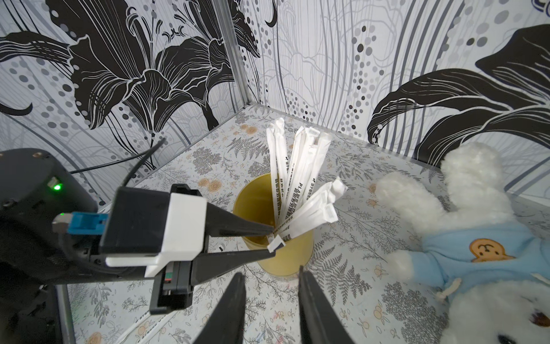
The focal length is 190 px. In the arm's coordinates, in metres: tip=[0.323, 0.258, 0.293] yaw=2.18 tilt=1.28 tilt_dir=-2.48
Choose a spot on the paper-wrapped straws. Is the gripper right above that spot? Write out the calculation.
Paper-wrapped straws: at (297, 166)
Spot straight below the gripper: below the image
Offset right in the image ~ 0.020 m
Offset up in the image ~ 0.167 m
Image right, in the arm's axes = (cos(yaw), sin(yaw)) = (cos(2.18), sin(2.18)) = (-0.572, 0.820)
Image up, in the arm's axes = (-sin(yaw), cos(yaw)) = (-0.820, -0.572)
Move = offset right * image right + offset up * image up = 0.020 * (-0.572, 0.820) + 0.167 * (-0.820, -0.572) = (-0.148, -0.079) m
Target = tip + move = (0.323, 0.258) + (-0.148, -0.079) = (0.175, 0.179) m
Length of the move = sqrt((-0.148)**2 + (-0.079)**2) = 0.168 m
Lined up (within 0.02 m)? 0.168 >= 0.02, so no
